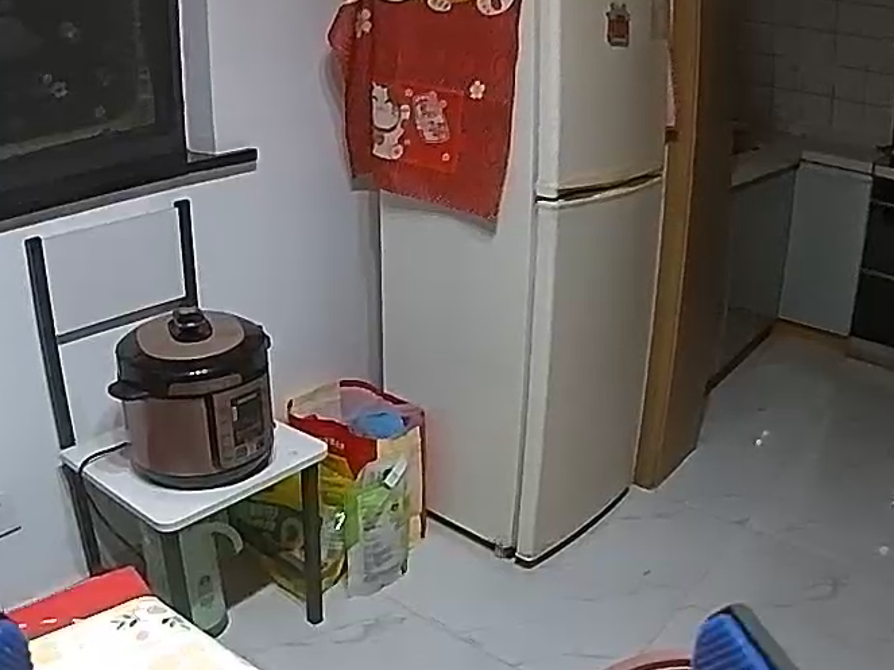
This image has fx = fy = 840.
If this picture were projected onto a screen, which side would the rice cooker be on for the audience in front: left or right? left
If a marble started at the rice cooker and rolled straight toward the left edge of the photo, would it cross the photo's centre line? no
